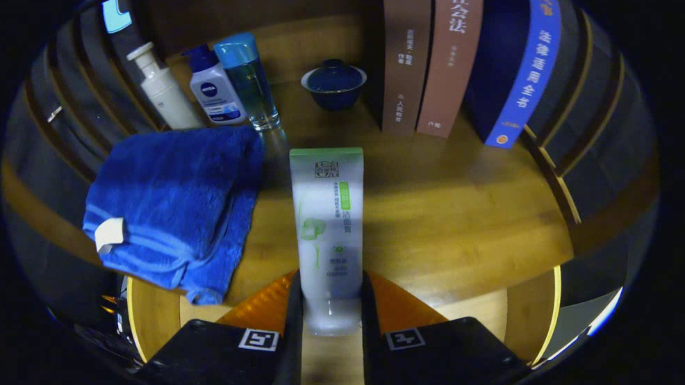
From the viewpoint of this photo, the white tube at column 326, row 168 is 11.3 centimetres away.
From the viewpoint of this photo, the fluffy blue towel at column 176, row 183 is 15.0 centimetres away.
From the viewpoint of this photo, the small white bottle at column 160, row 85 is 18.3 centimetres away.
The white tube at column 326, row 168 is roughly 3.4 centimetres across.
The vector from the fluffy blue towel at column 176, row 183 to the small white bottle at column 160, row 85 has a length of 16.0 centimetres.
